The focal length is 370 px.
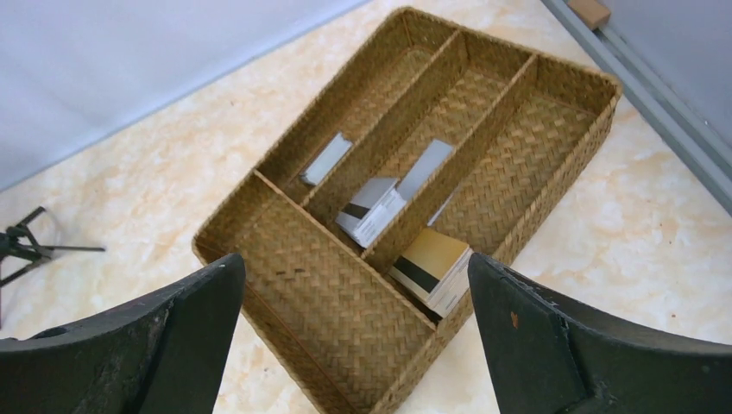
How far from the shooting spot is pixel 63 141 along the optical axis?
639 mm

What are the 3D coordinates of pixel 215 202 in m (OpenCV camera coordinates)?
(-0.193, -0.009, 0.476)

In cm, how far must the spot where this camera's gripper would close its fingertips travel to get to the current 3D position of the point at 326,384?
22.2

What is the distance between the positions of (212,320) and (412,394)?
0.813ft

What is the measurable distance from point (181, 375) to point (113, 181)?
58.1 cm

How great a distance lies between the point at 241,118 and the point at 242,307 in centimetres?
29.6

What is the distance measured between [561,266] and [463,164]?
0.123 metres

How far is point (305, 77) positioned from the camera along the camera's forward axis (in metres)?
0.517

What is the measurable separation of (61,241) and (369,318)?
496 mm

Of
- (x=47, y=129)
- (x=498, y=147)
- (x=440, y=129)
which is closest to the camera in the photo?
(x=498, y=147)

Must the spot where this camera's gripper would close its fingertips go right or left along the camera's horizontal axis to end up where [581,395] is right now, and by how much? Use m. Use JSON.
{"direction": "right", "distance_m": 0.047}

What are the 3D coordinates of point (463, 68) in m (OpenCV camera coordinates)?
(0.109, -0.159, 0.419)

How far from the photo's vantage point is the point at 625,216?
31.5 cm

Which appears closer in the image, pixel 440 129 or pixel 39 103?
pixel 440 129

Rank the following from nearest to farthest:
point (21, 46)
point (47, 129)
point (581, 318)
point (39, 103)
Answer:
point (581, 318) → point (21, 46) → point (39, 103) → point (47, 129)

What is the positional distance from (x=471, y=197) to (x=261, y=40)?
415mm

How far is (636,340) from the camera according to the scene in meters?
0.068

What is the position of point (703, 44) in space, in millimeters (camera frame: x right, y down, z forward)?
(282, -138, 309)

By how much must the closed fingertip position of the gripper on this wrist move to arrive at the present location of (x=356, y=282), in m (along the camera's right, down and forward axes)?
(-0.006, 0.051, 0.218)

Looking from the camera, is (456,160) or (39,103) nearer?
(456,160)

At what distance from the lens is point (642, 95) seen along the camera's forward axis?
35.0 cm

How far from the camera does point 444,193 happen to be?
35.8 cm

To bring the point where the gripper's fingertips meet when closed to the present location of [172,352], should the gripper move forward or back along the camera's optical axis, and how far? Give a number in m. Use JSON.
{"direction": "back", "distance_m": 0.059}

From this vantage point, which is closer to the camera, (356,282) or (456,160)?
(456,160)

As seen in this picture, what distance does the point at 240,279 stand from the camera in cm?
14.1

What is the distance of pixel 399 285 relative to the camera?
33.7 centimetres

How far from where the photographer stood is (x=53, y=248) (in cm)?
51.8
